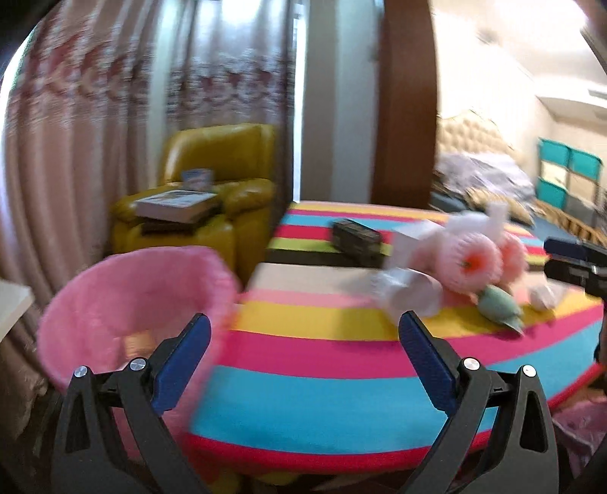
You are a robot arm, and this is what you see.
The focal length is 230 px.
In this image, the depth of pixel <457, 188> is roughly 150.1 cm.
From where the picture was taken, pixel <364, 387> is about 15.3 cm away.
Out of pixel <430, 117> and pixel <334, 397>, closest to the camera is pixel <334, 397>.
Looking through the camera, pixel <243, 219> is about 100.4 cm away.
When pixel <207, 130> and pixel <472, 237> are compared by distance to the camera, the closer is pixel <472, 237>.
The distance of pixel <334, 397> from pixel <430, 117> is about 97.9 cm.
